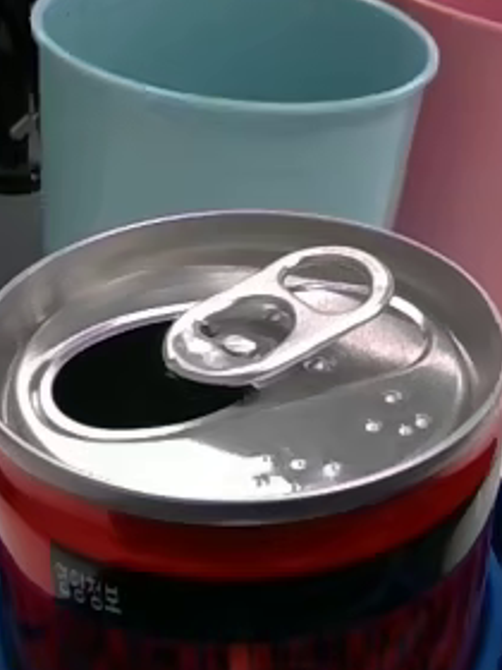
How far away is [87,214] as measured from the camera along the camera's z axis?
0.350 meters

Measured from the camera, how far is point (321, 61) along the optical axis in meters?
0.430

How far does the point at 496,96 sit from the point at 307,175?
5.61 inches

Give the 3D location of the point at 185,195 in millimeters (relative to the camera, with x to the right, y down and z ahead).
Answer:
(-23, -49, 327)

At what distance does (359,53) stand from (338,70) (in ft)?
0.051

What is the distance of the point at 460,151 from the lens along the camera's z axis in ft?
1.463

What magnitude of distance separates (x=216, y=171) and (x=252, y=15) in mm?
152

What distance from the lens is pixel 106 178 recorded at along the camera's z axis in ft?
1.095

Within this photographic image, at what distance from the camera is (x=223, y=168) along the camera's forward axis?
12.54 inches

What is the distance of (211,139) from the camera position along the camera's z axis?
0.312m

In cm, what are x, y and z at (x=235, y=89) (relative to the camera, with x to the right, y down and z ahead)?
(-0.8, -12.1, 45.2)

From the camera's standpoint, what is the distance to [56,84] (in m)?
0.332

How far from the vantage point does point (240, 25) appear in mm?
438

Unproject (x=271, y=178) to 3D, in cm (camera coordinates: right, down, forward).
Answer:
(0.7, -5.5, 32.4)

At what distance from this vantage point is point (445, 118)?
440 mm

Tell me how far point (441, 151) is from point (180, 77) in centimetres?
13.3
